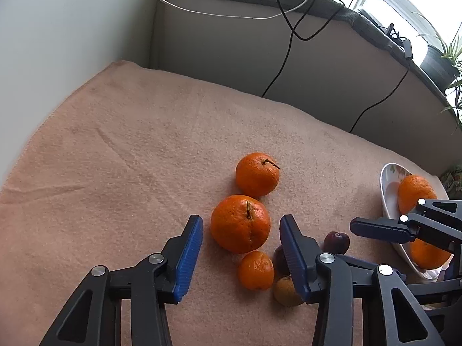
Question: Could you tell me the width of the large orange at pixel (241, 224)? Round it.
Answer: Roughly 4 cm.

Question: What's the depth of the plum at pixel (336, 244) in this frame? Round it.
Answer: Roughly 15 cm.

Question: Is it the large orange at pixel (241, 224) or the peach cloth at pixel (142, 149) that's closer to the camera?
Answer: The large orange.

